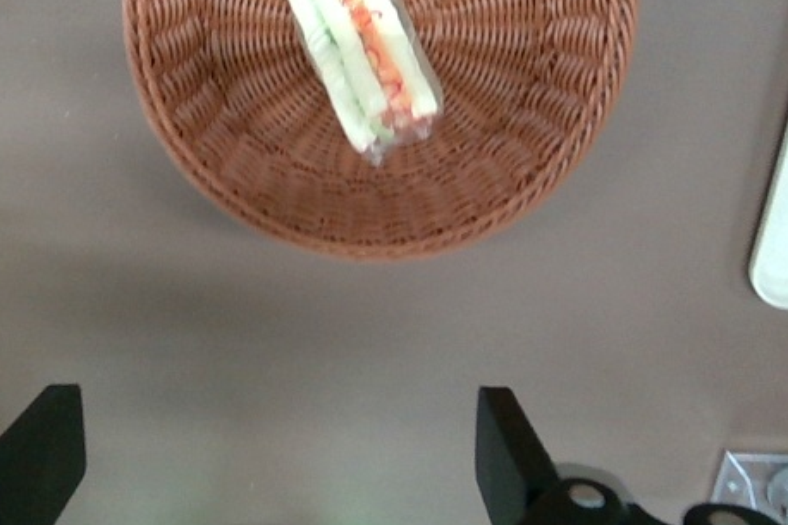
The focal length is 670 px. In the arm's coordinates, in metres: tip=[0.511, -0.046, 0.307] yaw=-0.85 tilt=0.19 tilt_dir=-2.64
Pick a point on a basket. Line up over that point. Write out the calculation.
Basket: pixel (210, 140)
Spot straight below the gripper: (331, 107)
Gap right in the image ≈ -0.077 m
Gap up in the image ≈ -0.016 m
Image right, in the arm's axes = (cos(yaw), sin(yaw)) = (cos(-0.85), sin(-0.85)) = (0.660, -0.751)
Image up, in the arm's axes = (-sin(yaw), cos(yaw)) = (0.751, 0.660)
Move = gap right × image right + gap up × image up = -0.077 × (0.660, -0.751) + (-0.016) × (0.751, 0.660) = (-0.063, 0.047) m
New position = tip + move = (0.511, -0.046) + (-0.063, 0.047) = (0.448, 0.001) m
Length of the move = √((-0.063)² + 0.047²) = 0.079 m
Lined up before moving (within 0.02 m)? 0.079 ≥ 0.02, so no
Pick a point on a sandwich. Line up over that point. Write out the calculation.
Sandwich: pixel (358, 33)
Spot straight below the gripper: (331, 107)
Gap right in the image ≈ 0.018 m
Gap up in the image ≈ 0.059 m
Image right, in the arm's axes = (cos(yaw), sin(yaw)) = (cos(-0.85), sin(-0.85)) = (0.660, -0.751)
Image up, in the arm's axes = (-sin(yaw), cos(yaw)) = (0.751, 0.660)
Move = gap right × image right + gap up × image up = 0.018 × (0.660, -0.751) + 0.059 × (0.751, 0.660) = (0.056, 0.025) m
New position = tip + move = (0.511, -0.046) + (0.056, 0.025) = (0.567, -0.021) m
Length of the move = √(0.056² + 0.025²) = 0.061 m
Lined up before moving (within 0.02 m)? 0.061 ≥ 0.02, so no
